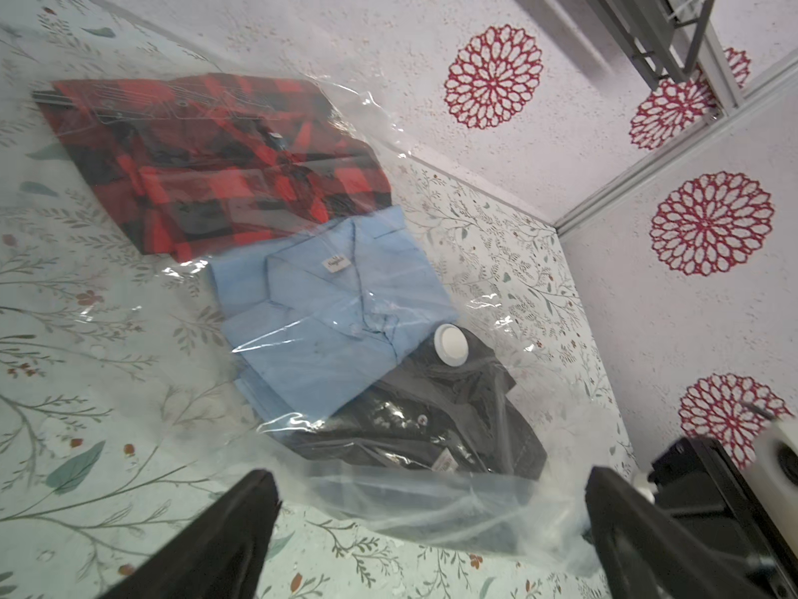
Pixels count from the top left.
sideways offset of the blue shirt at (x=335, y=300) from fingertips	11.7 cm left
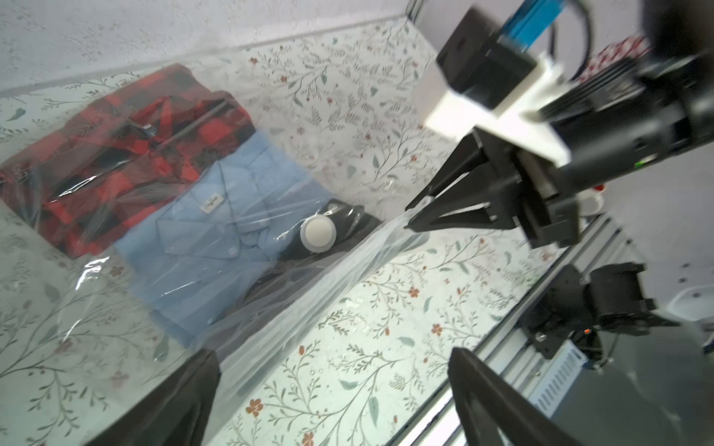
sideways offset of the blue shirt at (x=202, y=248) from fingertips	20.0 cm left
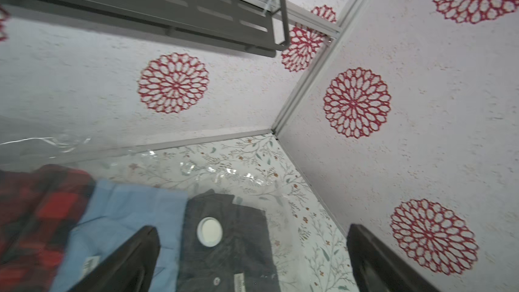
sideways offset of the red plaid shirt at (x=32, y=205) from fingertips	36.4 cm left
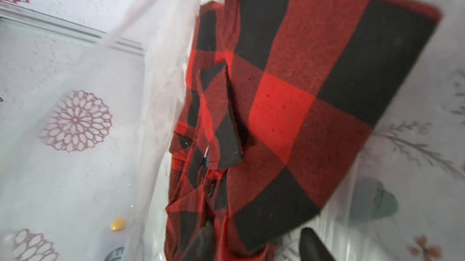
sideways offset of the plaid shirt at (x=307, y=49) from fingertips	2.0 cm right
